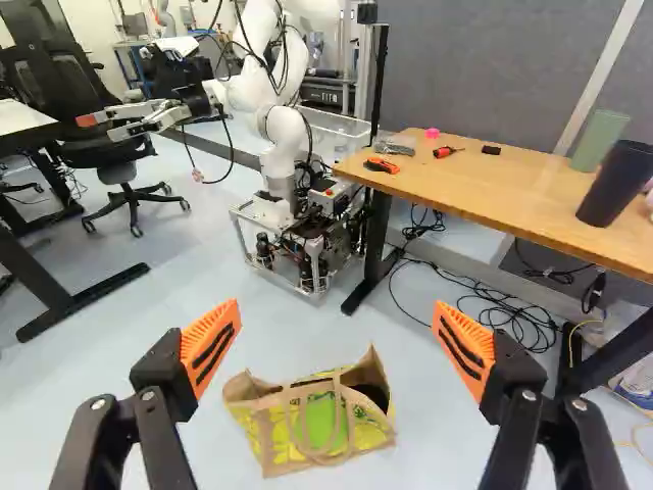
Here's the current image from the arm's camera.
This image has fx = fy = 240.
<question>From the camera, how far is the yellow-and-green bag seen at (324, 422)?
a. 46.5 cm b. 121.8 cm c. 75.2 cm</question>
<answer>c</answer>
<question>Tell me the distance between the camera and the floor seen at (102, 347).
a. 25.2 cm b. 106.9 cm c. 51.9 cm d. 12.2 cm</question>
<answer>b</answer>
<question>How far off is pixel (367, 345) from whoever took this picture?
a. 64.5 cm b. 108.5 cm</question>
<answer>b</answer>
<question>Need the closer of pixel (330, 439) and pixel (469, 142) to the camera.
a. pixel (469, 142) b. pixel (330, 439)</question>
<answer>b</answer>
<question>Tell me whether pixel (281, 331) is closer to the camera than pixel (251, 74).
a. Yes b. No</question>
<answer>b</answer>
